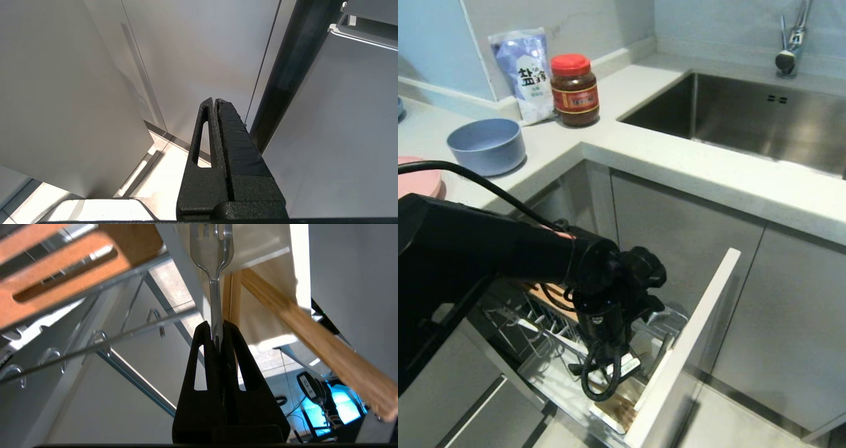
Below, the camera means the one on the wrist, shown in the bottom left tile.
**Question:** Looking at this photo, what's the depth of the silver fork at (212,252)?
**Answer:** Around 4.8 in.

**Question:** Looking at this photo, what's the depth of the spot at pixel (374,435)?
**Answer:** Around 10.3 in.

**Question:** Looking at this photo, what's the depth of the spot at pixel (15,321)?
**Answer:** Around 7.4 in.

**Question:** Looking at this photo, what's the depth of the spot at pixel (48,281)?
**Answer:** Around 6.2 in.

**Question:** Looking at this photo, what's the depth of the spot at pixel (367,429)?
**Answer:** Around 10.6 in.

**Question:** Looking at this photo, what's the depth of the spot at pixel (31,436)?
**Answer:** Around 10.4 in.

